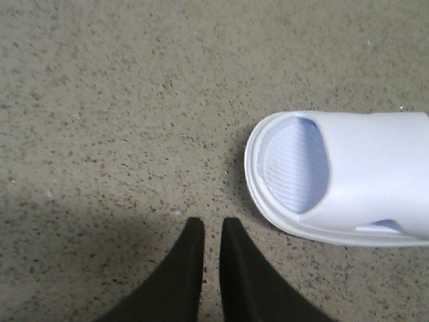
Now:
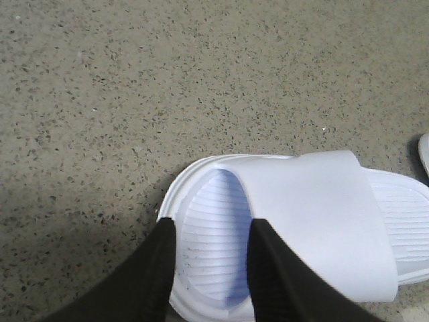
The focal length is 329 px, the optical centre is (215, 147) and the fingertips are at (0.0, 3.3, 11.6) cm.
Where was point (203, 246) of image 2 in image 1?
[281, 171]
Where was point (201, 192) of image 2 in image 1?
[282, 132]
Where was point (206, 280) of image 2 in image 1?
[283, 193]
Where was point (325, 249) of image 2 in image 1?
[390, 177]
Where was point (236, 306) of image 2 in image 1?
[306, 212]
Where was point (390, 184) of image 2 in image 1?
out of view
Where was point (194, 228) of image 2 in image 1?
[274, 156]
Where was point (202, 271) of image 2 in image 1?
[279, 186]
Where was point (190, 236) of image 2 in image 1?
[271, 160]
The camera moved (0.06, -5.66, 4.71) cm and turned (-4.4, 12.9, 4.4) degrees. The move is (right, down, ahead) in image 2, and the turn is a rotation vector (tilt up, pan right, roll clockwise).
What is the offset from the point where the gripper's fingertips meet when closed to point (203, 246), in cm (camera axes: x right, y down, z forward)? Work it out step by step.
Same point in image 1: (281, 171)
Lens distortion: small
With the camera's turn undone = (281, 171) rotated by (4.4, -12.9, -4.4) degrees = (207, 143)
Parallax in y = 143 - 246 = -103 px
Pixels from centre = 143 - 147 = -4 px
Depth = (focal length * move down - pixels from centre * move ahead) / parallax = (329 * (-5.66) - (-4) * 4.71) / (-103) = (-1862.14 - (-18.84)) / (-103) = -1843.3 / (-103) = 17.9 cm
Right of the camera = (x - centre x) * depth / focal length = (203 - 215) * 17.9 / 329 = -0.7 cm
Down from the camera = (y - centre y) * depth / focal length = (246 - 147) * 17.9 / 329 = 5.4 cm
From the fingertips = (right, down, depth) - fingertips = (-0.7, 5.4, 17.9) - (0.0, 3.3, 11.6) = (-0.7, 2.1, 6.3) cm
Between the fingers? no
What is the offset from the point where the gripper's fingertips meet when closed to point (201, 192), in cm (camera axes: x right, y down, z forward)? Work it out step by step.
Same point in image 1: (282, 132)
Lens distortion: small
With the camera's turn undone = (282, 132) rotated by (4.4, -12.9, -4.4) degrees = (205, 105)
Parallax in y = 105 - 192 = -87 px
Pixels from centre = 105 - 147 = -42 px
Depth = (focal length * move down - pixels from centre * move ahead) / parallax = (329 * (-5.66) - (-42) * 4.71) / (-87) = (-1862.14 - (-197.82)) / (-87) = -1664.32 / (-87) = 19.1 cm
Right of the camera = (x - centre x) * depth / focal length = (201 - 215) * 19.1 / 329 = -0.8 cm
Down from the camera = (y - centre y) * depth / focal length = (192 - 147) * 19.1 / 329 = 2.6 cm
From the fingertips = (right, down, depth) - fingertips = (-0.8, 2.6, 19.1) - (0.0, 3.3, 11.6) = (-0.8, -0.7, 7.5) cm
Between the fingers? no
